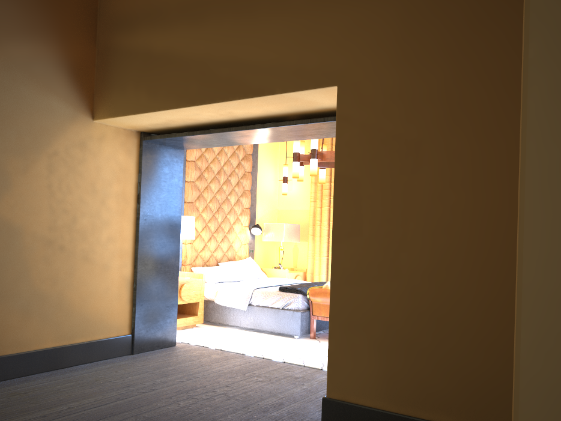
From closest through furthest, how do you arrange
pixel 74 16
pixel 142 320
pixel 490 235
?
pixel 490 235 < pixel 74 16 < pixel 142 320

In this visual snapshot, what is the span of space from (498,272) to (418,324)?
538mm

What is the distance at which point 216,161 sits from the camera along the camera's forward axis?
26.1ft

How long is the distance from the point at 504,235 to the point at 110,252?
3.55 meters

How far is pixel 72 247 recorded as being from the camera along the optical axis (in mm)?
4667

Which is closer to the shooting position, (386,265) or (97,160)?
(386,265)

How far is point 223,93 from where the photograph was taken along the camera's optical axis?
13.2 ft

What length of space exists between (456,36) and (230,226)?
18.4 ft

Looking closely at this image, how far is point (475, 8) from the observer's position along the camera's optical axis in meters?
3.02

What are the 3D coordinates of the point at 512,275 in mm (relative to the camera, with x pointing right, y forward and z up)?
(1226, 2813, -344)

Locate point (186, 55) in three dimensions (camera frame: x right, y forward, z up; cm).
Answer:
(-74, 425, 122)

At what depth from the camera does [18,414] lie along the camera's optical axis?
11.2ft

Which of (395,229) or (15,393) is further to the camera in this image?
(15,393)

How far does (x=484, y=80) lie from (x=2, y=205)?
357 cm

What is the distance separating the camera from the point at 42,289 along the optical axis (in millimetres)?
4432

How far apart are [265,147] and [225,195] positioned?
1.46 metres

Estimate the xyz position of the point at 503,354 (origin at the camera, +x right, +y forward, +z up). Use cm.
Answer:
(119, 281, -77)

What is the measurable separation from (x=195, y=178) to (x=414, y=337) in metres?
5.08

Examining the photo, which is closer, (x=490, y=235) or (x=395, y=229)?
(x=490, y=235)

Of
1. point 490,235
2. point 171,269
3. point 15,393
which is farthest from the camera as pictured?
point 171,269

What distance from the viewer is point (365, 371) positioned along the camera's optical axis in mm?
3237

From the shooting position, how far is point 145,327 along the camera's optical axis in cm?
531

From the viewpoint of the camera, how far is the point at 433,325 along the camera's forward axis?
9.93ft
